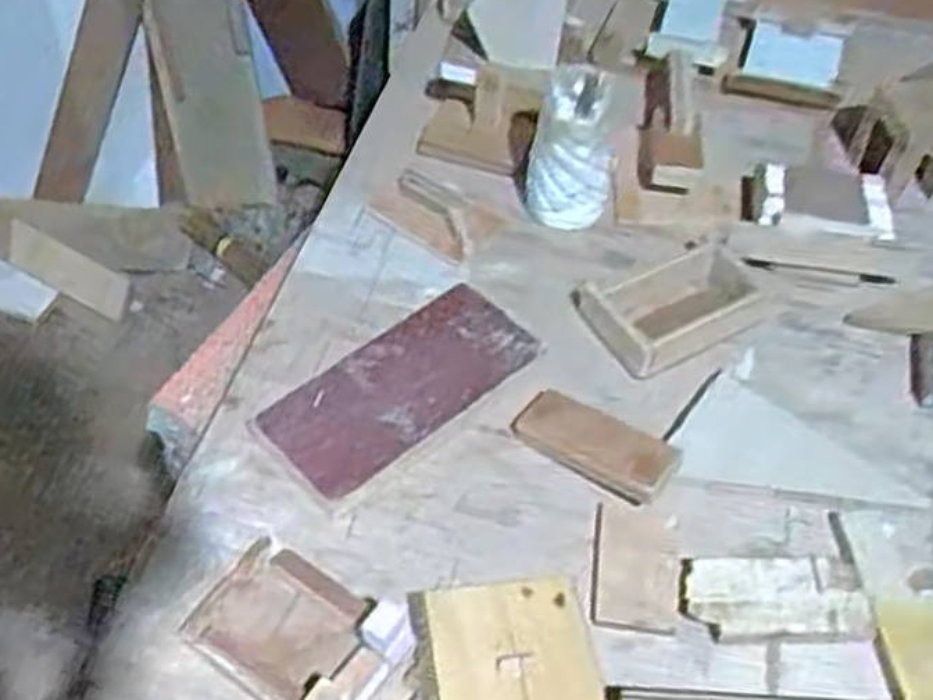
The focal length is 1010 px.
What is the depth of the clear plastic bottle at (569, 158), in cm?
78.2
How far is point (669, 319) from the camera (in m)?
0.731
